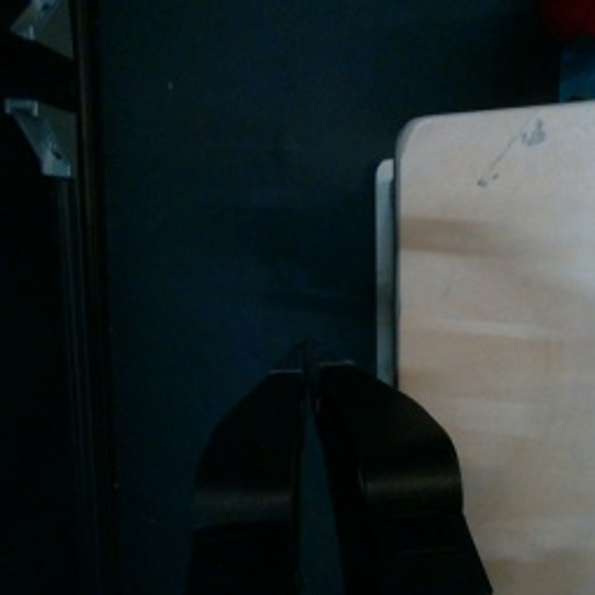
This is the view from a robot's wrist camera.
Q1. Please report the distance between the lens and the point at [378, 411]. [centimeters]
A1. 8.8cm.

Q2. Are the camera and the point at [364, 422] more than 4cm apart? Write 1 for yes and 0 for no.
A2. 1

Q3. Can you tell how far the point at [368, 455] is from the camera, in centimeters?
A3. 7.4cm.

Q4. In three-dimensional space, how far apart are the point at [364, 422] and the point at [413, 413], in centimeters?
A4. 1.2cm.

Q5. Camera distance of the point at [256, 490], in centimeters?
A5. 7.0cm.

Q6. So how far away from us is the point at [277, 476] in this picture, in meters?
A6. 0.071m.

